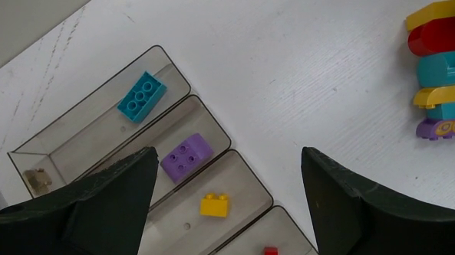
> After rotating the image 180 degrees, would the purple lego at x=194, y=151 be shown lower than the tiny red cube at x=271, y=254?
yes
> Suppose a pointer is wrongly resting on the yellow brick at x=446, y=8 instead of the tiny red cube at x=271, y=254. To fix it, should it slide left or right in the picture?
left
> Which of left or right would make the claim 'the tiny red cube at x=271, y=254 isn't on the gripper's ___' the truth, judging by the camera view?
left
> To centre the yellow brick at x=446, y=8, which direction would be counterproductive to pan, right or left?
left
